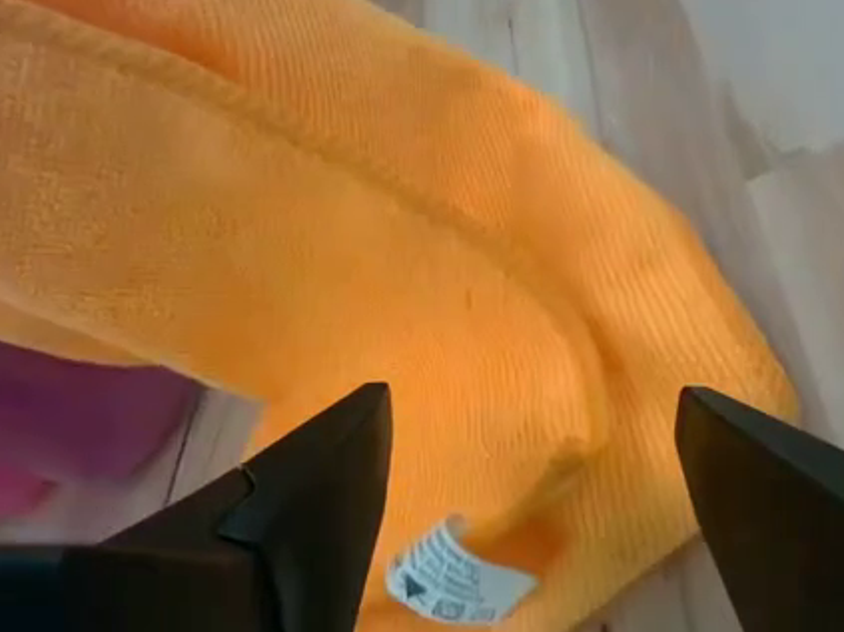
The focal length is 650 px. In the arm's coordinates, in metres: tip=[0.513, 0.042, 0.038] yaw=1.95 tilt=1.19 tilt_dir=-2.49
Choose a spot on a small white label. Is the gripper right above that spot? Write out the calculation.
Small white label: pixel (455, 579)
Going straight down, the gripper lands at: (616, 480)
Error right in the picture ~ -0.029 m
Error up in the picture ~ -0.016 m
Picture right, in the arm's axes = (cos(yaw), sin(yaw)) = (cos(1.95), sin(1.95)) = (-0.370, 0.929)
Picture up, in the arm's axes = (-sin(yaw), cos(yaw)) = (-0.929, -0.370)
Move = error right * picture right + error up * picture up = -0.029 * (-0.370, 0.929) + (-0.016) * (-0.929, -0.370) = (0.026, -0.021) m
New position = tip + move = (0.513, 0.042) + (0.026, -0.021) = (0.539, 0.021) m
Length of the move = sqrt(0.026**2 + (-0.021)**2) = 0.033 m
Lined up (within 0.02 m)? 0.033 >= 0.02, so no
